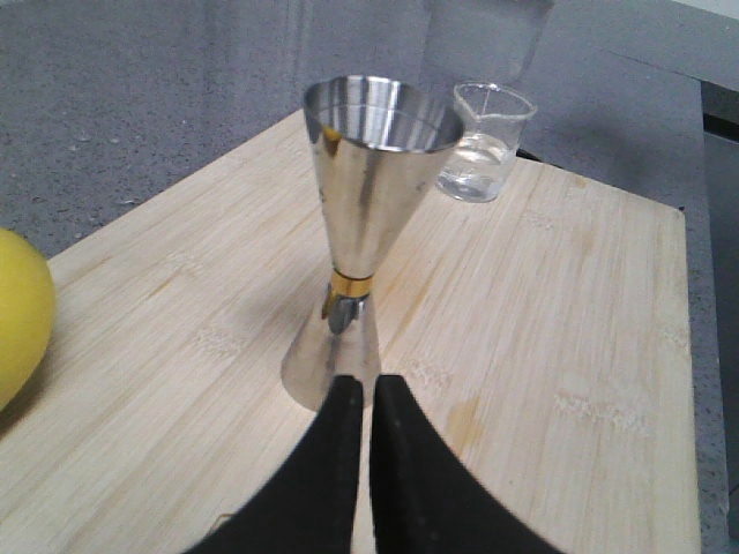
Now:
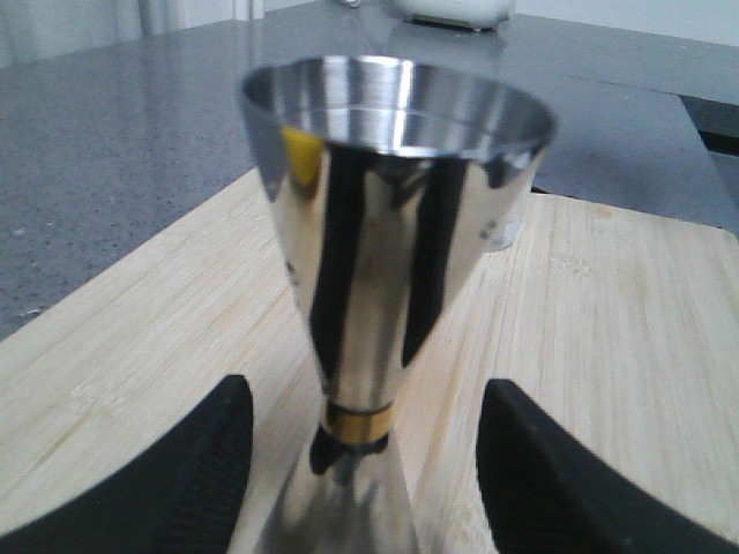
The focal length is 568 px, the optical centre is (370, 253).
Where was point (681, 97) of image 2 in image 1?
[701, 82]
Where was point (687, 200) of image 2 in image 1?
[664, 180]
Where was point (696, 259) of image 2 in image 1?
[642, 228]
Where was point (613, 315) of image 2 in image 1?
[558, 261]
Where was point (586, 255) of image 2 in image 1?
[552, 214]
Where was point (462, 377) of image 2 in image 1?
[432, 286]
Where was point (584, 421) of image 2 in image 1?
[511, 325]
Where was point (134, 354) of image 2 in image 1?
[207, 240]
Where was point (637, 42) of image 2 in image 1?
[681, 19]
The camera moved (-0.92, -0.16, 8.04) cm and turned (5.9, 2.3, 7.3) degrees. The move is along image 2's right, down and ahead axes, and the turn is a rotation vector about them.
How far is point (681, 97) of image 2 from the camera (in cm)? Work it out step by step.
Same point in image 1: (701, 82)
Lens distortion: small
With the camera's turn undone = (701, 82) rotated by (-5.9, -2.3, -7.3) degrees = (643, 110)
Shift in x = 643 - 681 = -38 px
Pixels from centre = 643 - 370 = 273 px
Depth = (focal length * move right - pixels from centre * move ahead) / shift = (568 * (-0.92) - 273 * 8.04) / (-38) = (-522.56 - 2194.92) / (-38) = -2717.48 / (-38) = 71.5 cm
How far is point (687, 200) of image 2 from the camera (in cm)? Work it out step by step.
Same point in image 1: (664, 180)
Lens distortion: small
With the camera's turn undone = (664, 180) rotated by (-5.9, -2.3, -7.3) degrees = (625, 205)
Shift in x = 625 - 687 = -62 px
Pixels from centre = 625 - 370 = 255 px
Depth = (focal length * move right - pixels from centre * move ahead) / shift = (568 * (-0.92) - 255 * 8.04) / (-62) = (-522.56 - 2050.2) / (-62) = -2572.76 / (-62) = 41.5 cm
